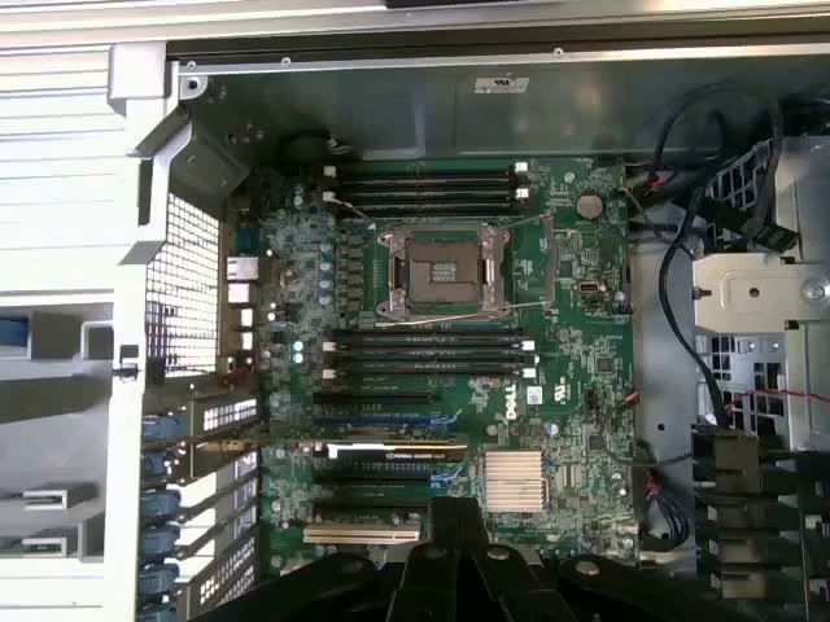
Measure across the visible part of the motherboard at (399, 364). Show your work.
True size ≈ 28.7 cm
Edges: (255, 370), (631, 356)
Size in pixels = sqrt((631 - 255)^2 + (370 - 356)^2) = 376 px
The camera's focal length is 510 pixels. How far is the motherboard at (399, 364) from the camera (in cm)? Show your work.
Depth = focal length * true size / size in pixels = 510 * 28.7 / 376 = 38.9 cm
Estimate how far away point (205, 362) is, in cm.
34.6
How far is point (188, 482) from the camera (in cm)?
28.7
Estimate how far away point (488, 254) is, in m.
0.389
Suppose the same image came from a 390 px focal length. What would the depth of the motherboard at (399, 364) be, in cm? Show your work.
Depth = focal length * true size / size in pixels = 390 * 28.7 / 376 = 29.8 cm
